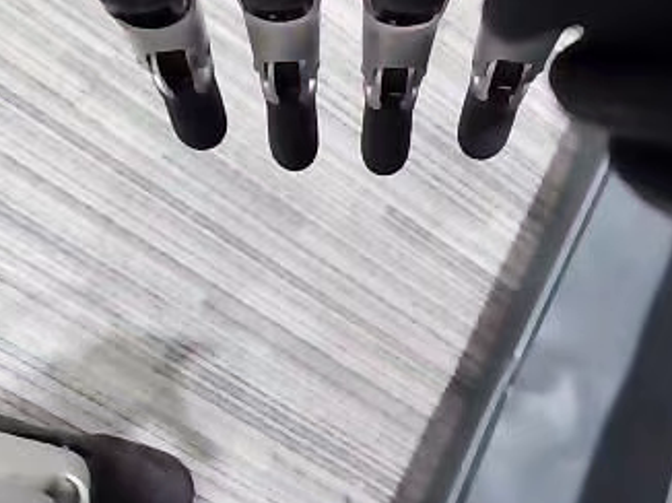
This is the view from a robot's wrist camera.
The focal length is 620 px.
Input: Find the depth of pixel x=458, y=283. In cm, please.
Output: I'd say 63.4 cm.
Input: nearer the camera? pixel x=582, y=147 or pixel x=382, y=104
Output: Pretty sure it's pixel x=382, y=104.
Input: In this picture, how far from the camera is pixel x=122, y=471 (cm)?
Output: 46.2 cm from the camera.
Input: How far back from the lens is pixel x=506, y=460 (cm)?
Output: 46.5 cm or so.
